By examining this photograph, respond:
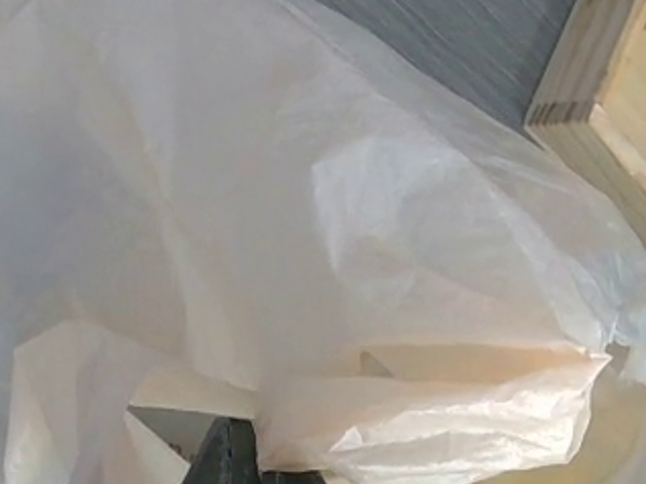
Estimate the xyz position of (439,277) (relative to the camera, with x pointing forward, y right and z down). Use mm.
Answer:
(141, 20, 6)

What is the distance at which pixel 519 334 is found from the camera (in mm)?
137

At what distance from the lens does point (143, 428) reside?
0.146 meters

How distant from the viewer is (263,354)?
14.5cm

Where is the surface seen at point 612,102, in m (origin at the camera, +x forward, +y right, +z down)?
(0.617, 0.213, -0.101)

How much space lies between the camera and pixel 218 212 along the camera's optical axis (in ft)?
0.507

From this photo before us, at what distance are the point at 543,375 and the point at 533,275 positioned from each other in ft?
0.060

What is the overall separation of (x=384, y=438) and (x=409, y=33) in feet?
1.337

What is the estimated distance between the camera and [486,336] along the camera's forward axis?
0.138 metres

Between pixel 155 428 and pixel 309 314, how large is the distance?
3.7 centimetres

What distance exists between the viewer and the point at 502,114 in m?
0.552

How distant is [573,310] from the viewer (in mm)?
142

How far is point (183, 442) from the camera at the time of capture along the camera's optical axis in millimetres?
145

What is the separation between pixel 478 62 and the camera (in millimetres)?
534

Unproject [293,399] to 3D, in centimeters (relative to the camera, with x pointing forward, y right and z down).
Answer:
(12.5, -0.5, 2.5)
